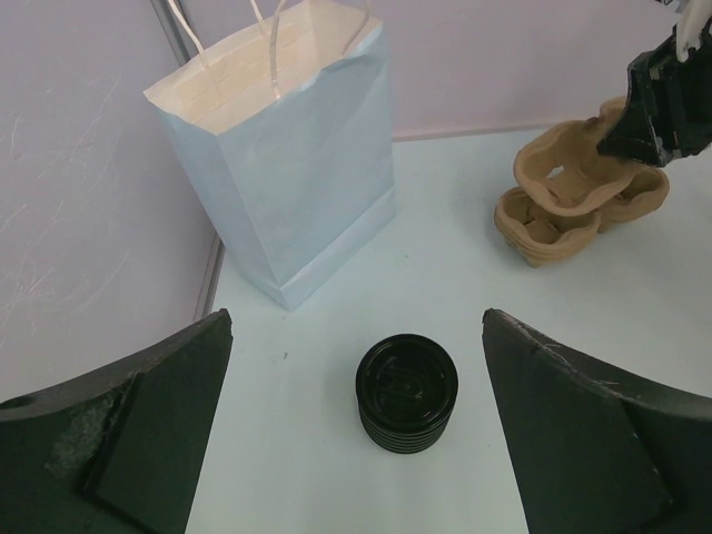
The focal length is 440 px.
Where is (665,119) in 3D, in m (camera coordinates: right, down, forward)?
(0.262, -0.129, 0.368)

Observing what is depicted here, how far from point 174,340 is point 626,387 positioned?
105 millimetres

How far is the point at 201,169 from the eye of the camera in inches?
15.35

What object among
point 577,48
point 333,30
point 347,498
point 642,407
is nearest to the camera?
point 642,407

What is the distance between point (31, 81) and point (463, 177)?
51.8 centimetres

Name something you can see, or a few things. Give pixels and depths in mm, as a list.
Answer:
- black lids (406, 393): 390 mm

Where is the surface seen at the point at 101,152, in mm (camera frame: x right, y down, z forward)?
(-262, -119, 438)

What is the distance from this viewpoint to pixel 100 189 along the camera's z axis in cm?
43.3

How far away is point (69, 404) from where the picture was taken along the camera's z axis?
0.241ft

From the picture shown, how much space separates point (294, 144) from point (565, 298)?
0.36 metres

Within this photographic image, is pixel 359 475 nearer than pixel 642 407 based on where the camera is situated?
No

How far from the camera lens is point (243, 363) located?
504mm

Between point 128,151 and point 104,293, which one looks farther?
point 128,151

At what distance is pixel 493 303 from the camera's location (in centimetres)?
51.7

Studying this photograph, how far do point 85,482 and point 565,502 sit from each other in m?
0.09

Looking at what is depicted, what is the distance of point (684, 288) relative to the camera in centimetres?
50.1

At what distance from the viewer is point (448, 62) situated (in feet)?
2.09

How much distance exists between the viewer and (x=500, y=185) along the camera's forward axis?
0.63 m
